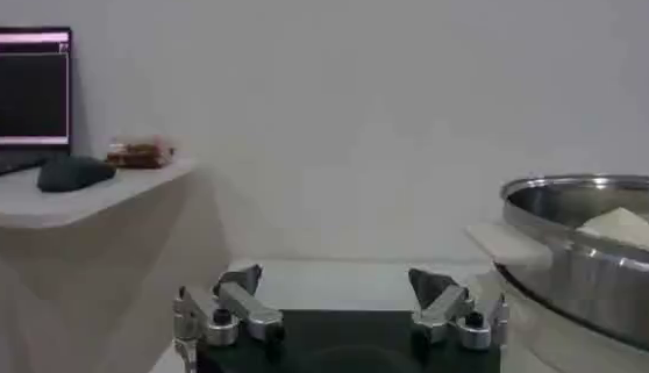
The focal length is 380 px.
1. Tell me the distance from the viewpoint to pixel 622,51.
That's 0.631 m.
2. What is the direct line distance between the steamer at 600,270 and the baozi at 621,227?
My estimate is 0.148 m.
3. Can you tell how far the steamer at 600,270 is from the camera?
It's 0.288 m away.
